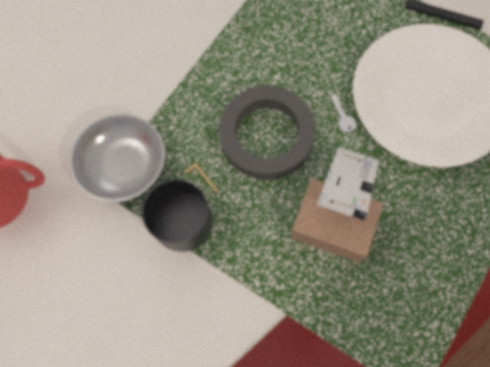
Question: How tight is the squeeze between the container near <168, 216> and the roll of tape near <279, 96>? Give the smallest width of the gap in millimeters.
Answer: 53

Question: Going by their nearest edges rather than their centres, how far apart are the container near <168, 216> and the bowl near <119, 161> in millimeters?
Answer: 13

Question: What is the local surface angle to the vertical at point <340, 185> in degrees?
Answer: 53

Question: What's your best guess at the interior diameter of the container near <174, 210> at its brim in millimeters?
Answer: 68

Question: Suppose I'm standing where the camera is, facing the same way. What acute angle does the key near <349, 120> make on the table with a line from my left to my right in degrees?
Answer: 70

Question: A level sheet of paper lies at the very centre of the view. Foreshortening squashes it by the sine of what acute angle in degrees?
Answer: 70

